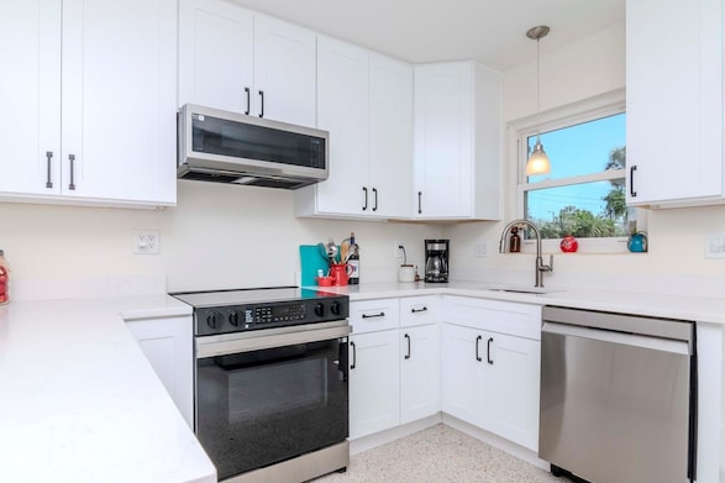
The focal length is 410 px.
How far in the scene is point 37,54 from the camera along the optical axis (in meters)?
1.70

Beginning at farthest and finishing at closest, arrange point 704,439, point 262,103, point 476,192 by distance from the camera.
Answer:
point 476,192
point 262,103
point 704,439

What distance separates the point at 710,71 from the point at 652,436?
5.12 feet

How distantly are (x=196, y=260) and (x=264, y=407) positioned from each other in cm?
94

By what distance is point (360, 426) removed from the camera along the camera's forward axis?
2295 mm

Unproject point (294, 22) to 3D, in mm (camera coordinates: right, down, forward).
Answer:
(-392, -1257, 2396)

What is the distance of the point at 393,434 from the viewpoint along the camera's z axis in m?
2.48

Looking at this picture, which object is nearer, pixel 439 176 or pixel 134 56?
pixel 134 56

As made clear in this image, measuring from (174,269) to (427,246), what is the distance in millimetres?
1837

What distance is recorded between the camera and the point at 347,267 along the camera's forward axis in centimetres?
278

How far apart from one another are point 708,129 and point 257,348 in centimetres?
219

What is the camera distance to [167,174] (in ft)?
6.55

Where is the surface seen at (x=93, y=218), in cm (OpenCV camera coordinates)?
(-136, -12, 208)

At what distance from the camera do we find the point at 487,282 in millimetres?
3088

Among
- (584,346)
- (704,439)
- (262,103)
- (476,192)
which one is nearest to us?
(704,439)

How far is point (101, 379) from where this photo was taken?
74cm

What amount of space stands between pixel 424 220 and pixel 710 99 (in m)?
1.67

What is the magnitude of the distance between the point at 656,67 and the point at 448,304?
1604 mm

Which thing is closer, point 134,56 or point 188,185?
point 134,56

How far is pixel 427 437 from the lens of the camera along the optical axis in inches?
98.8

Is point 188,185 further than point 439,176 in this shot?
No

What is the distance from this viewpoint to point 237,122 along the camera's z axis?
2.02m

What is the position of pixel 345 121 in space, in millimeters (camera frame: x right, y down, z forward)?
(-109, -749, 2600)
